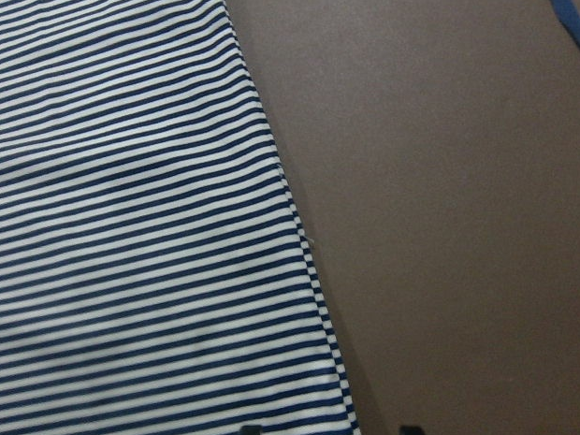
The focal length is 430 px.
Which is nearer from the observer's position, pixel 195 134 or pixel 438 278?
pixel 438 278

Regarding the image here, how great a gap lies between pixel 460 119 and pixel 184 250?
147mm

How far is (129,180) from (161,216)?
0.03 meters

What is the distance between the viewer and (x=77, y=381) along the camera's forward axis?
20.5 centimetres

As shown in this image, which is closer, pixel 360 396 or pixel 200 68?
pixel 360 396

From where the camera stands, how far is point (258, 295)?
0.660ft

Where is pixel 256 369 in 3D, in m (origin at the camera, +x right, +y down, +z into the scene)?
(-0.015, 0.068, 0.194)

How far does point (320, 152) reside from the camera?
213 millimetres

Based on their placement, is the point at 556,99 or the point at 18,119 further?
the point at 18,119

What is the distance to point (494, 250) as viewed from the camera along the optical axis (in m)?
0.19

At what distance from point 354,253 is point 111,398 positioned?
0.429 feet

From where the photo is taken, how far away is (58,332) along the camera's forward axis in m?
0.21

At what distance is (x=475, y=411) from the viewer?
0.18 m

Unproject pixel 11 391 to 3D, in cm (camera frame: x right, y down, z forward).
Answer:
(-13.3, 8.3, 20.8)

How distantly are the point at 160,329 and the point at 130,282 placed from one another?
0.092ft

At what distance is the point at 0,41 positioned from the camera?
0.25 m

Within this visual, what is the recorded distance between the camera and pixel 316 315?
0.19 meters

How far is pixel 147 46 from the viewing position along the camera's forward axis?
238 mm

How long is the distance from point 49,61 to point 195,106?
0.09m

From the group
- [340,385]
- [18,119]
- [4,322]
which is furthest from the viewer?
[18,119]

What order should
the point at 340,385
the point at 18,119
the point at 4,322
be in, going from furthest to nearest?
the point at 18,119 → the point at 4,322 → the point at 340,385

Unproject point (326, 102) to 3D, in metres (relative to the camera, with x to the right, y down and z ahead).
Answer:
(0.019, -0.058, 0.218)

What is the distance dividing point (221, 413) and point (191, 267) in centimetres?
6.8
